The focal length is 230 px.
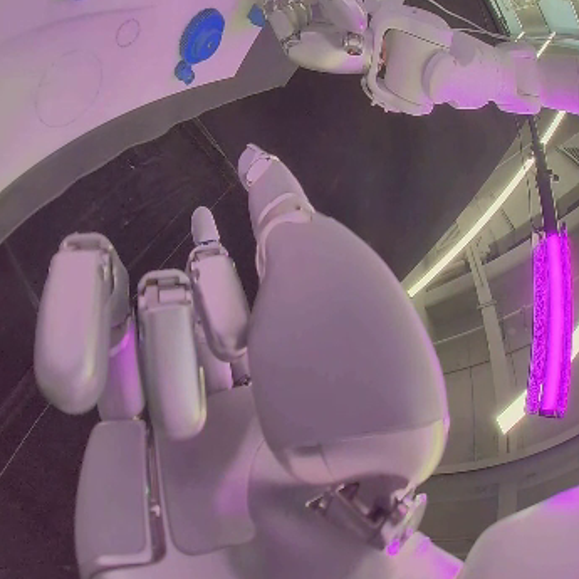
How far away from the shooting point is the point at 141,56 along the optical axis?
136mm

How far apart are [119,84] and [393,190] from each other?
1131mm

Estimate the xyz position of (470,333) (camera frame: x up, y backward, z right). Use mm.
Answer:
(-483, -2226, 2148)

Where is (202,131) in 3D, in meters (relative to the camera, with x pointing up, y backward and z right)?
(0.510, -0.781, -0.354)

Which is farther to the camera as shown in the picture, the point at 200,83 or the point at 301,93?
the point at 301,93

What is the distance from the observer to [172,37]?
14.8 centimetres

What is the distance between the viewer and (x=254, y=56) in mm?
325

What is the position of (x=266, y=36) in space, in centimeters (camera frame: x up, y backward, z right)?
(35.5, -29.3, -3.5)

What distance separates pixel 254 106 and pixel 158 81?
30.60 inches

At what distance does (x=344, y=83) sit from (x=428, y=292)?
2.41 metres

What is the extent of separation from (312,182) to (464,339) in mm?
2545

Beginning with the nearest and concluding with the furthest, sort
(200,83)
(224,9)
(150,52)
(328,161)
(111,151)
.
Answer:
(150,52), (224,9), (111,151), (200,83), (328,161)

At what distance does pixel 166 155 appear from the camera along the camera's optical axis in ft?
2.24

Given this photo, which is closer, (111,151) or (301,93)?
(111,151)

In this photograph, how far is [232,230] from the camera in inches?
34.20

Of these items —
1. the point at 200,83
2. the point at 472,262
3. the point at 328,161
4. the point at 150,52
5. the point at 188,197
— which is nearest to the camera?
the point at 150,52

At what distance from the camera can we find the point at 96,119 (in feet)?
0.47

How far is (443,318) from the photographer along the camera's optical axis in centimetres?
244.7

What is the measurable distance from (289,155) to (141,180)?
627mm

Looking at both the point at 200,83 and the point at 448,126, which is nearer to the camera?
the point at 200,83

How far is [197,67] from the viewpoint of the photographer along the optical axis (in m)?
0.23

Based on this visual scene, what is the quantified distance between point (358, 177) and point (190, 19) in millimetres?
963

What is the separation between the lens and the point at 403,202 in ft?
3.41
